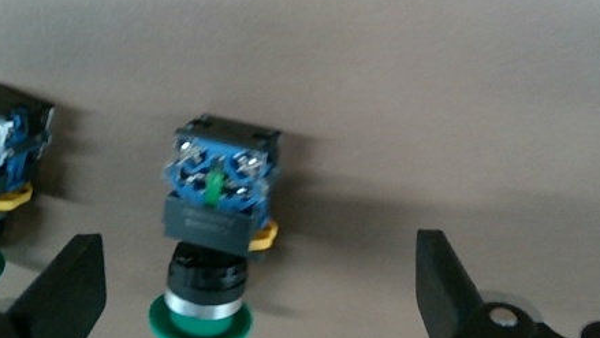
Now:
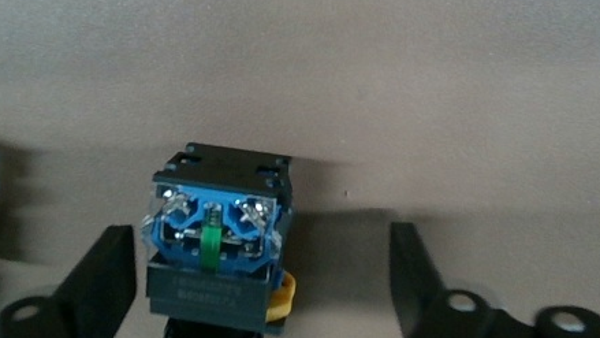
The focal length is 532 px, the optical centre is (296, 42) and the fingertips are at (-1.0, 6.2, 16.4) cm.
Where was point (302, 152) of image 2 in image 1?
[291, 127]
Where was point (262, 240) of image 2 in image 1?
[253, 185]
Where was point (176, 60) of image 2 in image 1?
[199, 49]
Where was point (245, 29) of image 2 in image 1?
[255, 30]
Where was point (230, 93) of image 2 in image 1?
[239, 78]
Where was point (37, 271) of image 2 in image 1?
[75, 208]
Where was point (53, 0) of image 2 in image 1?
out of view
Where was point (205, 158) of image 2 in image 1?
[215, 124]
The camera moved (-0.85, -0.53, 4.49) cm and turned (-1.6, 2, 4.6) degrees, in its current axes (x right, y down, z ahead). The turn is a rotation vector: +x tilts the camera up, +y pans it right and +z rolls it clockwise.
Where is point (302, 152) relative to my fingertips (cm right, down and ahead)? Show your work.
Same point in image 1: (291, 127)
Lens distortion: small
Corrected for the turn = (291, 127) rotated by (1.6, -2, -4.6) degrees = (279, 113)
Shift in y = 113 - 152 = -39 px
Pixels from centre = 113 - 42 = 71 px
Depth = (focal length * move down - pixels from centre * move ahead) / shift = (532 * (-0.53) - 71 * 4.49) / (-39) = (-281.96 - 318.79) / (-39) = -600.75 / (-39) = 15.4 cm
Right of the camera = (x - centre x) * depth / focal length = (302 - 296) * 15.4 / 532 = 0.2 cm
Down from the camera = (y - centre y) * depth / focal length = (152 - 42) * 15.4 / 532 = 3.2 cm
From the fingertips = (right, down, depth) - fingertips = (0.2, 3.2, 15.4) - (-1.0, 6.2, 16.4) = (1.2, -3.0, -1.0) cm
Would the fingertips close on that exact spot? no
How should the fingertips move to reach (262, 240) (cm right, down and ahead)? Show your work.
Same point in image 1: (253, 185)
Lens distortion: small
Corrected for the turn = (253, 185) rotated by (1.6, -2, -4.6) degrees = (246, 173)
Shift in y = 173 - 240 = -67 px
Pixels from centre = 173 - 42 = 131 px
Depth = (focal length * move down - pixels from centre * move ahead) / shift = (532 * (-0.53) - 131 * 4.49) / (-67) = (-281.96 - 588.19) / (-67) = -870.15 / (-67) = 13.0 cm
Right of the camera = (x - centre x) * depth / focal length = (262 - 296) * 13.0 / 532 = -0.8 cm
Down from the camera = (y - centre y) * depth / focal length = (240 - 42) * 13.0 / 532 = 4.8 cm
From the fingertips = (right, down, depth) - fingertips = (-0.8, 4.8, 13.0) - (-1.0, 6.2, 16.4) = (0.2, -1.4, -3.4) cm
Would the fingertips close on that exact spot? maybe
